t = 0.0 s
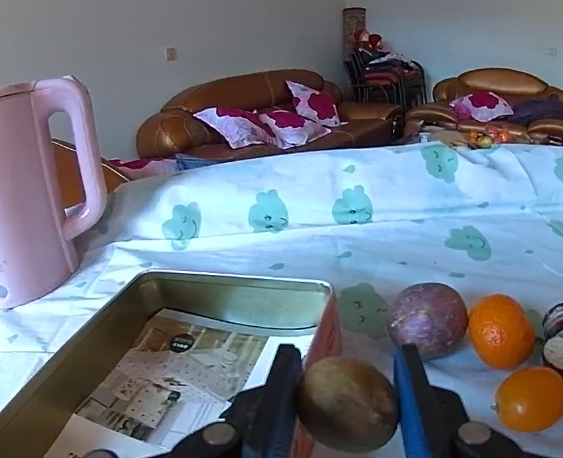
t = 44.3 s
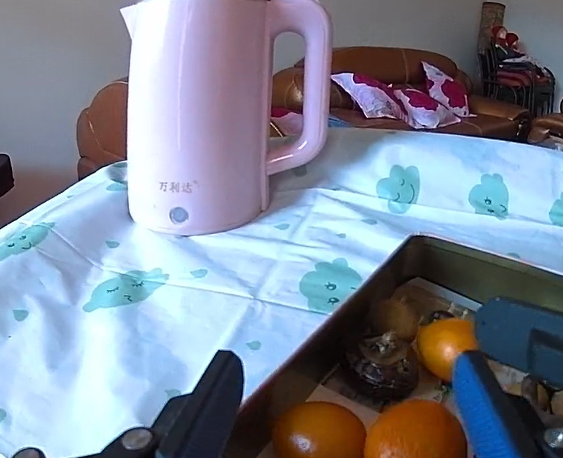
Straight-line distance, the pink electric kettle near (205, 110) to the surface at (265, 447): 25.9 centimeters.
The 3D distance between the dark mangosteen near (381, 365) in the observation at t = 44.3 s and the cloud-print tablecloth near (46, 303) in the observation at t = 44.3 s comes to 23.6 centimeters.
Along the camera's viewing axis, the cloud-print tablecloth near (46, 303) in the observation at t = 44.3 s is 26.1 centimeters out.
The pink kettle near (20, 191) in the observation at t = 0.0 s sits 34.9 centimeters from the camera.
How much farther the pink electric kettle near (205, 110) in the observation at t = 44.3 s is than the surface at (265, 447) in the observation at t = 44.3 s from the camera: 16.1 centimeters.
